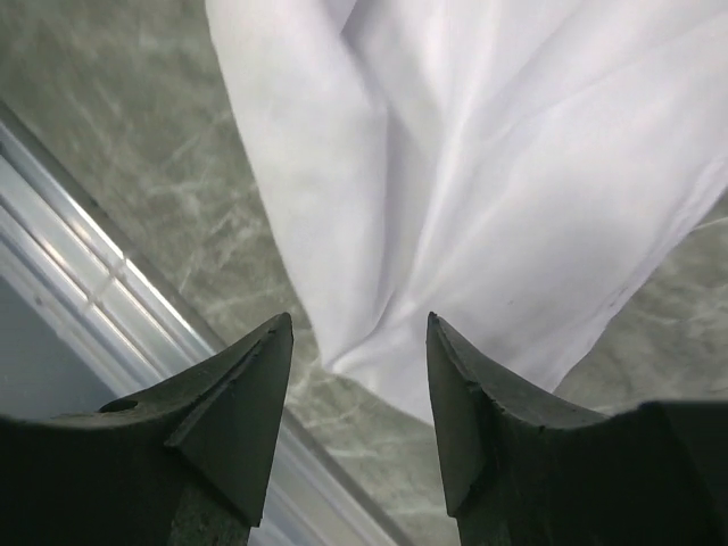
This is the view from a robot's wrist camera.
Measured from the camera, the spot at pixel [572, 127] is 17.9 centimeters away.
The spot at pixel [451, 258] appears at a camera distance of 21.0 centimeters.
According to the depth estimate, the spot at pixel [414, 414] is 24.1 centimeters from the camera.
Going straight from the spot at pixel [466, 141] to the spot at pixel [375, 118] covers 4.5 centimeters.
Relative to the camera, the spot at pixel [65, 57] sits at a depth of 23.3 centimeters.
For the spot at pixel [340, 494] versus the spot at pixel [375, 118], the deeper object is the spot at pixel [340, 494].
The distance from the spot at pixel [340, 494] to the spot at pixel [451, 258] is 16.8 centimeters.
